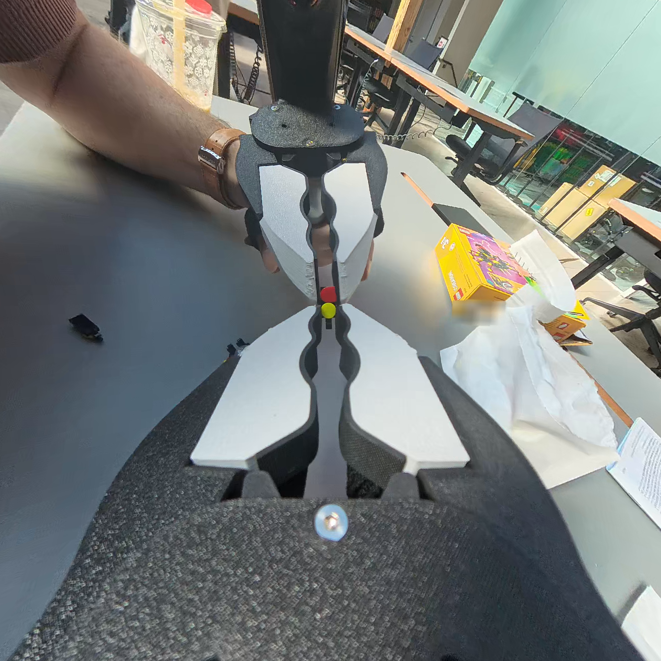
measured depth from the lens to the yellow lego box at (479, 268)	32.5 centimeters
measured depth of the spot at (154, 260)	23.9 centimeters
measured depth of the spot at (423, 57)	313.4 centimeters
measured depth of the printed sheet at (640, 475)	26.0 centimeters
